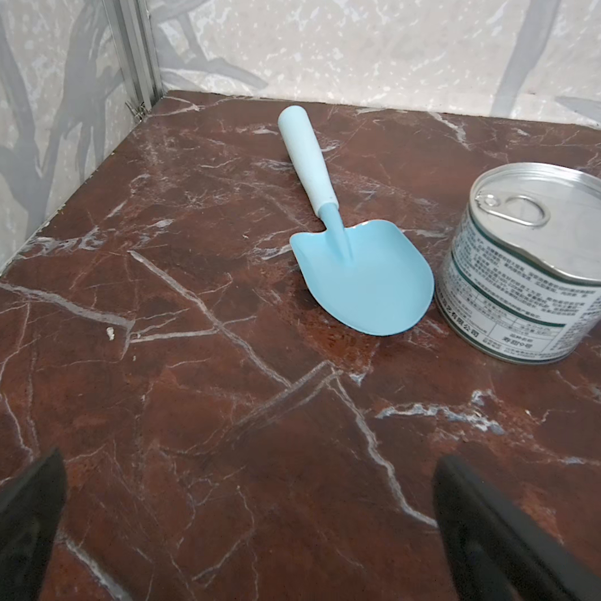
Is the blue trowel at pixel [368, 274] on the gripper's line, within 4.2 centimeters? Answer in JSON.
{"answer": false}

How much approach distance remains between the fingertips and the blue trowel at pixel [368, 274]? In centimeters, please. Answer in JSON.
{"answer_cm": 14.1}

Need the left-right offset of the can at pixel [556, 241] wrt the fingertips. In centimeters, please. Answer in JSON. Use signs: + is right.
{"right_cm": 13.9}

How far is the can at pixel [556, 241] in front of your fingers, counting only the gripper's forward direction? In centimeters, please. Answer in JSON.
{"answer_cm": 9.1}

